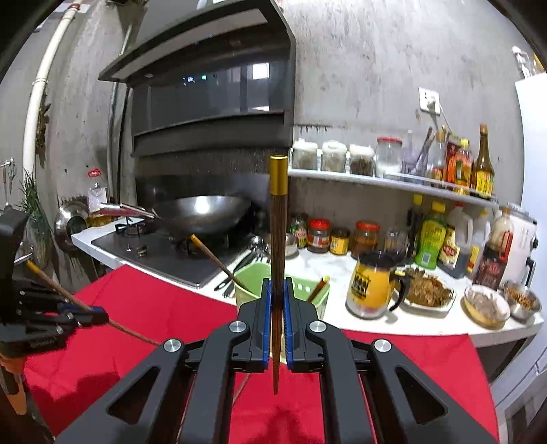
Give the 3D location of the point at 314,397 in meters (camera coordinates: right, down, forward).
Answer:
(0.057, 0.245, 0.239)

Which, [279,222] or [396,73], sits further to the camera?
[396,73]

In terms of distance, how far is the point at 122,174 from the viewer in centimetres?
106.8

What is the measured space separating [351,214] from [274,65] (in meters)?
0.629

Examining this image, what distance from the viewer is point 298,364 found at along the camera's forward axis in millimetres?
61

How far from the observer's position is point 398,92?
1.756ft

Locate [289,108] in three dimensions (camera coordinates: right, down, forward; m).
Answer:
(0.047, -0.432, 0.640)

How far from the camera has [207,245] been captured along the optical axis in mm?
694

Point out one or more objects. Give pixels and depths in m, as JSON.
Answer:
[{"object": "upright brown chopstick", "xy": [278, 239], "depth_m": 0.088}, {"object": "yellow mug", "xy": [370, 283], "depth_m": 0.381}]

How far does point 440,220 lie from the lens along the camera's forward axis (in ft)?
1.875

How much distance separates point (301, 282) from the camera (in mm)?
347

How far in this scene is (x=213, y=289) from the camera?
510 mm

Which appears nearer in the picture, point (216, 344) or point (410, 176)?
point (216, 344)

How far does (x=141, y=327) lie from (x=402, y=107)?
996 millimetres

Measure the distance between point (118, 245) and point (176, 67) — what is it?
833 mm

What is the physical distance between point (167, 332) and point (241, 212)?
0.428 metres

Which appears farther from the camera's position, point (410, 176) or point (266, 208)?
point (266, 208)

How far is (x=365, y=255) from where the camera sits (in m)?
0.426
